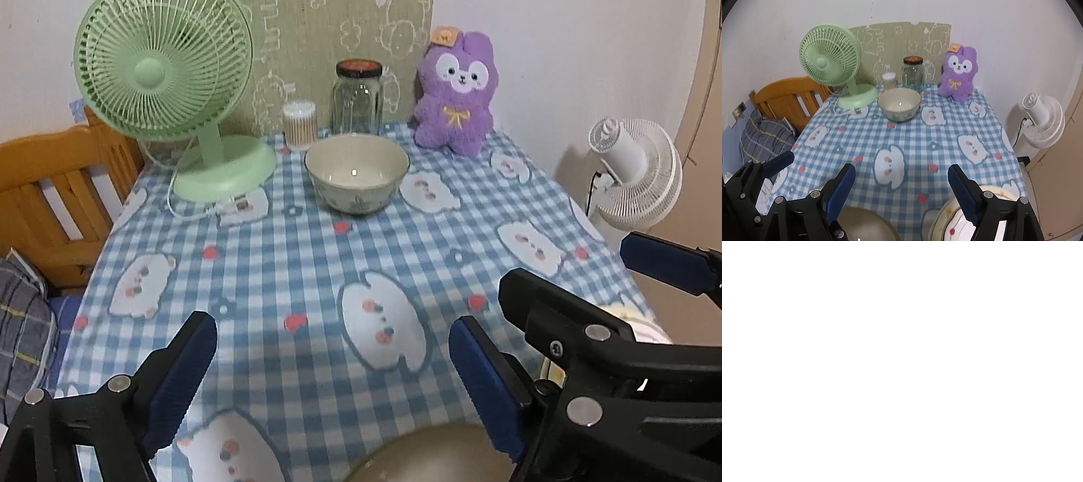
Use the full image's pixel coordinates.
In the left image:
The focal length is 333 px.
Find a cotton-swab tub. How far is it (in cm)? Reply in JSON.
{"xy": [301, 124], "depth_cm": 50.5}
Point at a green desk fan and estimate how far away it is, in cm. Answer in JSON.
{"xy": [166, 86], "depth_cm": 29.3}
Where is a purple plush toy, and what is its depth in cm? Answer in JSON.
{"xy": [457, 93], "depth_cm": 47.6}
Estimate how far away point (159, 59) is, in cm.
27.0
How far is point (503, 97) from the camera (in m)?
0.597
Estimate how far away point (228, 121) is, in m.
0.561
